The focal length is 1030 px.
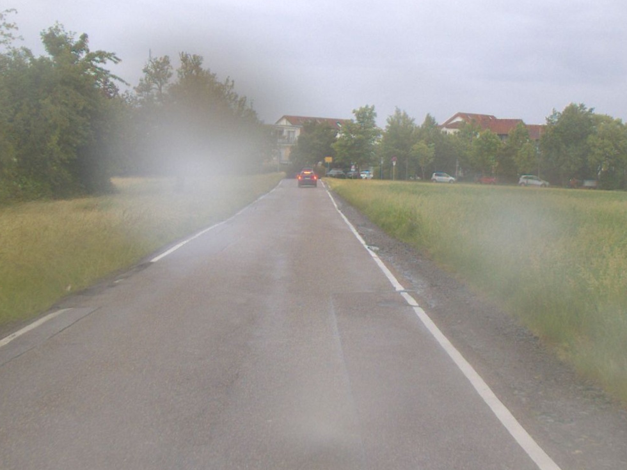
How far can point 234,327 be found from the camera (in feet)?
34.7

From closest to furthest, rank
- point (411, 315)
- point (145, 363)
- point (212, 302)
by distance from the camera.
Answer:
1. point (145, 363)
2. point (411, 315)
3. point (212, 302)

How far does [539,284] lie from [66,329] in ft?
17.3

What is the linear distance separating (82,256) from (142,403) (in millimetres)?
8311

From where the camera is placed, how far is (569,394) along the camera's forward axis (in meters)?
7.99

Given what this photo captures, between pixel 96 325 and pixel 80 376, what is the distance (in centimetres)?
292

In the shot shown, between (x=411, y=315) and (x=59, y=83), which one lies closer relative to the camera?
(x=411, y=315)

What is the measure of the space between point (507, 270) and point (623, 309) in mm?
5005

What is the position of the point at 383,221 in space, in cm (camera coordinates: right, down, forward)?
(222, -42, 3291)

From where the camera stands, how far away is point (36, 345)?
31.5ft

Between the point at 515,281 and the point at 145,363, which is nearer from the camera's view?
the point at 145,363

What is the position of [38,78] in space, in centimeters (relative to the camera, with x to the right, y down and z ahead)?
(-1276, -690, 4778)

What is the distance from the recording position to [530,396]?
25.4 ft

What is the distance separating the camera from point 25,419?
6696 millimetres

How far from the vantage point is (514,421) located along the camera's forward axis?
695cm

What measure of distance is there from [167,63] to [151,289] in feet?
165

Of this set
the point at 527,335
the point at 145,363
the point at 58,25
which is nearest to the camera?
the point at 145,363

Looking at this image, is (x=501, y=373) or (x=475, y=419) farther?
(x=501, y=373)

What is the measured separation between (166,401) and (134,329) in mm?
3664

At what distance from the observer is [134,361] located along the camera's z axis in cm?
872

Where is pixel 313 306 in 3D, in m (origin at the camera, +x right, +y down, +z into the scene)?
(0.00, 0.82, 12.50)

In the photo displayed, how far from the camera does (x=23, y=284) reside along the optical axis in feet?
43.1

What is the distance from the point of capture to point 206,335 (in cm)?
1024
